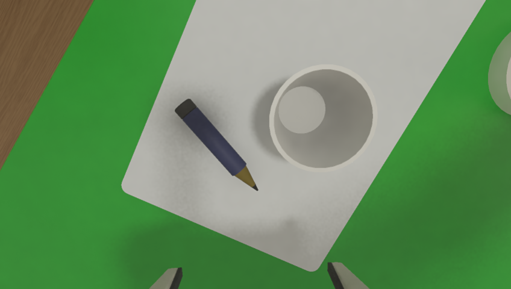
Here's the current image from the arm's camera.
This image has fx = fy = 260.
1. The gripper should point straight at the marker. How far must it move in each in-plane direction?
Left: 34 millimeters / up: 62 millimeters
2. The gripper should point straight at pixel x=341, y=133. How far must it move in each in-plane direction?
Right: 69 millimeters / up: 73 millimeters
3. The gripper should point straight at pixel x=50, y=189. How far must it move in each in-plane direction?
Left: 201 millimeters / up: 10 millimeters
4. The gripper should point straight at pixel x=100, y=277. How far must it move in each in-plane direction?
Left: 164 millimeters / down: 90 millimeters
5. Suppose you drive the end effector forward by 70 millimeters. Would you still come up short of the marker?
Yes
